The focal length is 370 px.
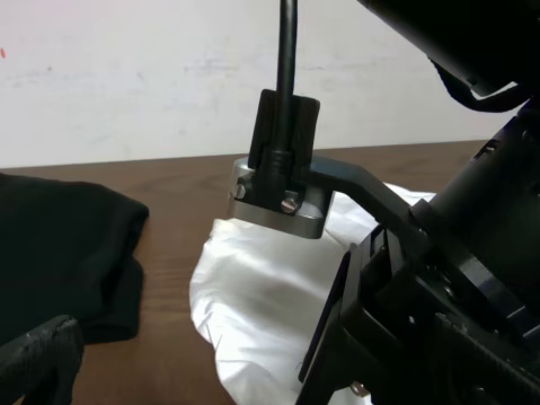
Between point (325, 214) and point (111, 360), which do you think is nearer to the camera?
point (325, 214)

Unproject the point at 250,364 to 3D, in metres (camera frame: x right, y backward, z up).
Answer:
(-0.015, -0.275, -0.123)

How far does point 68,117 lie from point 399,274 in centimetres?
56.2

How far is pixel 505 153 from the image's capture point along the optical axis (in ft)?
0.39

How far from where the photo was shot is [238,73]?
0.56 m

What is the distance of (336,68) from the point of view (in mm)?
596

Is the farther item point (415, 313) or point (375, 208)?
point (375, 208)

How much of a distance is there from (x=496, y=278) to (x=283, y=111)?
3.36 inches

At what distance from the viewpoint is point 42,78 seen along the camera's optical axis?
19.75 inches

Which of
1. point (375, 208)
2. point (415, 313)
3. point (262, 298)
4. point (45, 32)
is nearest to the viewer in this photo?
point (415, 313)

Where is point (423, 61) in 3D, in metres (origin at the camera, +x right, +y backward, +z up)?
(0.258, -0.625, 0.238)

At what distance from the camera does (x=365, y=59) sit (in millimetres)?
601

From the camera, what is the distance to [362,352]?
0.11 m

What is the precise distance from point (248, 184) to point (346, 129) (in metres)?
0.55

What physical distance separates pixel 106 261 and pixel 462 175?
300mm

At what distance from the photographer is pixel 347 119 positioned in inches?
25.32

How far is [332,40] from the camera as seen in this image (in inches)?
22.61

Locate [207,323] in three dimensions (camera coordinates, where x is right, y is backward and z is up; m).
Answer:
(-0.053, -0.308, -0.102)

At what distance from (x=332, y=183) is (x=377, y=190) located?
17 millimetres

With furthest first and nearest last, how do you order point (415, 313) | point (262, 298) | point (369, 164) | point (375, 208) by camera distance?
point (369, 164) → point (262, 298) → point (375, 208) → point (415, 313)

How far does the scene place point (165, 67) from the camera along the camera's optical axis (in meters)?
0.53

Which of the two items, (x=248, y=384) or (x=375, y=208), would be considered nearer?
(x=375, y=208)

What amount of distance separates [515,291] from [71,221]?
37.7cm
